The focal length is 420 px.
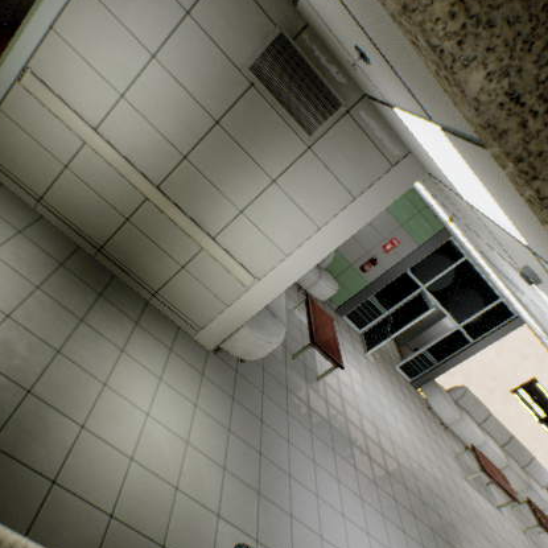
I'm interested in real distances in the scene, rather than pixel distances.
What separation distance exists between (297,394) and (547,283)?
4.21 m

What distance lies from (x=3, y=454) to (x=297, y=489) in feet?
10.9

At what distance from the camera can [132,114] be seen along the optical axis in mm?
4137

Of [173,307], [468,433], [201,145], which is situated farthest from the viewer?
[468,433]

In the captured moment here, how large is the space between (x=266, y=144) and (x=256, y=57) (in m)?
0.78

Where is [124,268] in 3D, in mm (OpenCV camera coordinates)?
(-1771, -59, 4910)

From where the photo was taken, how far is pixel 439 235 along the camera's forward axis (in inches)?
398

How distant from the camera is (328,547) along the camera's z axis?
472 cm

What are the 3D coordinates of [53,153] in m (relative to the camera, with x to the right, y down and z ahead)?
(-2.30, -1.25, 4.31)

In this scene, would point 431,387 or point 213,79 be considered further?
point 431,387

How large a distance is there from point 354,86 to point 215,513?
164 inches

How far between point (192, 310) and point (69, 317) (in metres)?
1.55

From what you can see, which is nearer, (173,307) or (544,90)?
(544,90)

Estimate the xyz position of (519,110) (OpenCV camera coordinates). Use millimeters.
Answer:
(659, -440, 1179)

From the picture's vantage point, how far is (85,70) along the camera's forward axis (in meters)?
3.96

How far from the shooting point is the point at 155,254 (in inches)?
190

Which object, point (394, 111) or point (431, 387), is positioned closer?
point (394, 111)

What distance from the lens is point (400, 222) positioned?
998cm

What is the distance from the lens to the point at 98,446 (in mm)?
3306

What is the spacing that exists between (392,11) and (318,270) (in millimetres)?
8807

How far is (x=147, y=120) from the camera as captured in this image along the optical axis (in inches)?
164

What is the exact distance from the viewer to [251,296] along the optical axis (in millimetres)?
5040

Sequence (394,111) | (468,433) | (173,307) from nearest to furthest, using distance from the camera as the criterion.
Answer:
(394,111) → (173,307) → (468,433)
